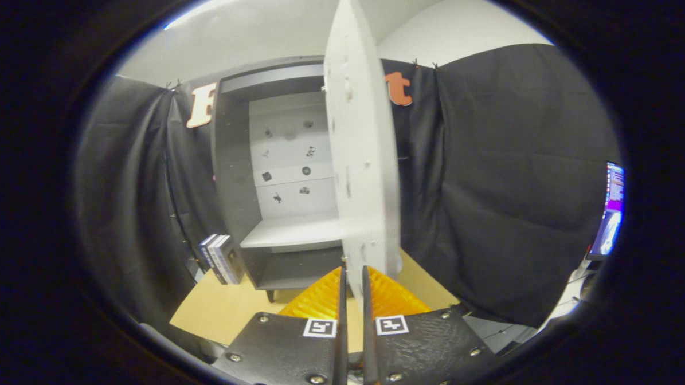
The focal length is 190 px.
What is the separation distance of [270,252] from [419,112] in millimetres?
1254

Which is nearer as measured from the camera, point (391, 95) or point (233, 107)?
point (233, 107)

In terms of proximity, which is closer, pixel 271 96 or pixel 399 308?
pixel 399 308

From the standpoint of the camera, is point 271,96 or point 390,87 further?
point 390,87

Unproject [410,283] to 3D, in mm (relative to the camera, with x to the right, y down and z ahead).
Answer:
(301, 468, 711)

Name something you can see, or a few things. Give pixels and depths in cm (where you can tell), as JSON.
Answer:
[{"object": "booth wall", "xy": [515, 171]}, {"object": "open cabinet", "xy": [280, 176], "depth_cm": 78.0}, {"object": "desk", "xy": [223, 308], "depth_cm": 50.2}, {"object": "cabinet door", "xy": [360, 148]}]

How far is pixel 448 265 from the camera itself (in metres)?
1.130

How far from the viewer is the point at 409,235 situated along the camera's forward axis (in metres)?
1.195

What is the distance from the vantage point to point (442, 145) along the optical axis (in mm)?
1080

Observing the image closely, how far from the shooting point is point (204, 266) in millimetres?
867

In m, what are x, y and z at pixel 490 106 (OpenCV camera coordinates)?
(0.808, -0.560, 0.690)

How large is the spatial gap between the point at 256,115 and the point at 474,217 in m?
1.323

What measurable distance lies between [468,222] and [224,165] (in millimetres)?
1278

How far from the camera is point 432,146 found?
1080 mm

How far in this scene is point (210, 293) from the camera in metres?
0.590

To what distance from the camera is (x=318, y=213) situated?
818 millimetres

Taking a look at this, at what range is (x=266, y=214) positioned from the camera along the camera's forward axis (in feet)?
2.602

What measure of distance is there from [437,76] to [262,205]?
1.462m
